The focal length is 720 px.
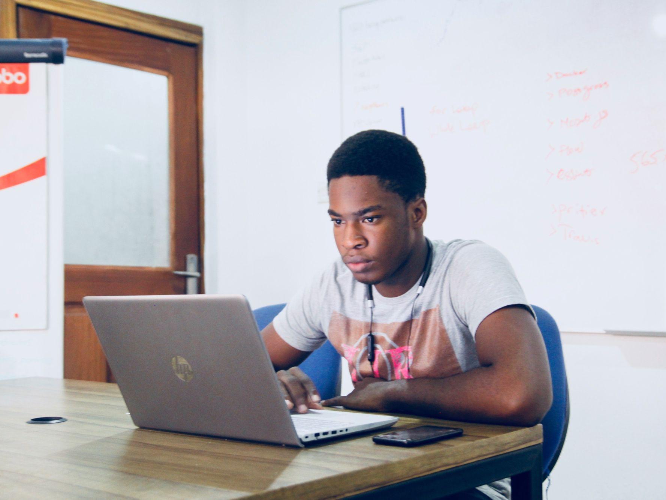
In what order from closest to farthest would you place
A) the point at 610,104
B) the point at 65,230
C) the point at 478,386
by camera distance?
the point at 478,386, the point at 610,104, the point at 65,230

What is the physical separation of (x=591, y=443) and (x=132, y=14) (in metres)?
2.50

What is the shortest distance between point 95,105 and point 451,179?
5.03ft

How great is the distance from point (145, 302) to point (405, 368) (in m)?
0.63

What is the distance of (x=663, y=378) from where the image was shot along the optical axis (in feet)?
7.28

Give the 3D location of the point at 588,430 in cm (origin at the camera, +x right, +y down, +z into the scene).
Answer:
(84, 59, 237)

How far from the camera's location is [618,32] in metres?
2.34

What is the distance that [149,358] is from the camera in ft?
3.24

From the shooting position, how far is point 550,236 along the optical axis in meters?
2.46

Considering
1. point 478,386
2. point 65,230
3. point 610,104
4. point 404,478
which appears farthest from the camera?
point 65,230

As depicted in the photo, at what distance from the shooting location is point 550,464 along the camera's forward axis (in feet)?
4.32

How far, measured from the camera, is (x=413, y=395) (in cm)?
114

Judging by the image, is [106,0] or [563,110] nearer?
[563,110]

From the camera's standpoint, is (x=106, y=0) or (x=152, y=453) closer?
(x=152, y=453)

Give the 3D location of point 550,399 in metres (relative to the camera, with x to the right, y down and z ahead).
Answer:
(0.33, 0.23, 1.10)

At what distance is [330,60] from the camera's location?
3.13m

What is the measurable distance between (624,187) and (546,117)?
14.6 inches

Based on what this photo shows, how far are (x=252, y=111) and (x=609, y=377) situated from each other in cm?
200

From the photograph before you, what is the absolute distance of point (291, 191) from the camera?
325 centimetres

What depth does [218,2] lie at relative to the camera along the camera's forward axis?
339cm

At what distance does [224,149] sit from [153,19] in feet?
2.14

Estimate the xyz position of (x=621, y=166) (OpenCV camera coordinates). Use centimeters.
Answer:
(93, -27, 232)

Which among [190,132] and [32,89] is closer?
[32,89]
